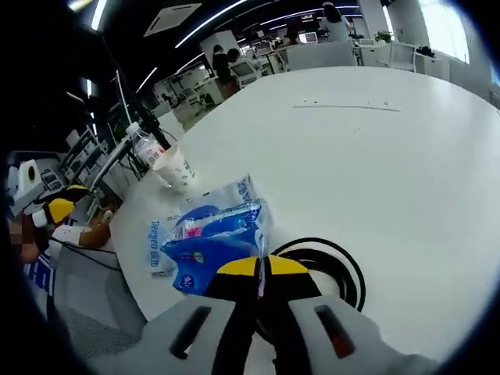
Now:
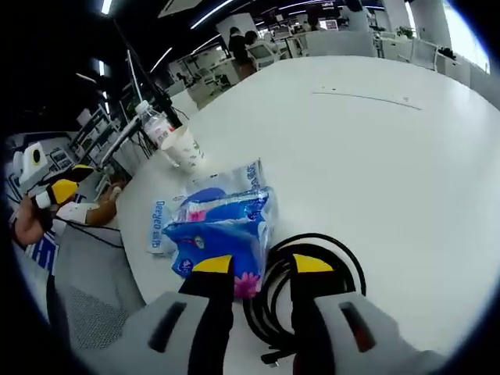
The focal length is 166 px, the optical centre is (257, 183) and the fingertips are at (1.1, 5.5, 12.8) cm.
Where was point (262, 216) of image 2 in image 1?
[257, 226]
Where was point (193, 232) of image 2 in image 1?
[191, 247]
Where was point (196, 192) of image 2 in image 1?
[190, 211]
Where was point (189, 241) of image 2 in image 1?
[188, 257]
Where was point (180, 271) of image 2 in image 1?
[181, 287]
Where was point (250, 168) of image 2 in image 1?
[240, 184]
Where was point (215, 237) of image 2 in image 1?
[214, 249]
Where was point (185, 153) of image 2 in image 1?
[177, 173]
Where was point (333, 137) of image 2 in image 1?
[319, 147]
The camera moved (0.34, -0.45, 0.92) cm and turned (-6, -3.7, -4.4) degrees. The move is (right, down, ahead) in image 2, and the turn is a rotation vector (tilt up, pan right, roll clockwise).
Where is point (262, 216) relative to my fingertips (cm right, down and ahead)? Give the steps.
Same point in image 1: (257, 226)
Lens distortion: small
Corrected for the turn = (257, 226) rotated by (6, 3.7, 4.4) degrees = (265, 208)
Disparity in y = 208 − 216 = -8 px, too small to triangulate
Estimated depth ≈ 14.0 cm
Right of the camera = (x − centre x) × depth ÷ focal length = (262 − 257) × 14.0 ÷ 166 = 0.4 cm
Down from the camera = (y − centre y) × depth ÷ focal length = (216 − 183) × 14.0 ÷ 166 = 2.8 cm
Offset = (right, down, depth) − fingertips = (0.4, 2.8, 14.0) − (1.1, 5.5, 12.8) = (-0.7, -2.7, 1.2) cm
Is that point where the fingertips would close? no
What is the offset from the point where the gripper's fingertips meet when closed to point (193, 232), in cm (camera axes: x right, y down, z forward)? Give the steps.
Same point in image 1: (191, 247)
Lens distortion: too large to triangulate
Estimated depth ≈ 15.4 cm
Right of the camera ≈ -6.5 cm
Down from the camera ≈ 5.0 cm
Offset = (right, down, depth) − fingertips = (-6.5, 5.0, 15.4) − (1.1, 5.5, 12.8) = (-7.6, -0.5, 2.6) cm
Is that point where the fingertips would close? no
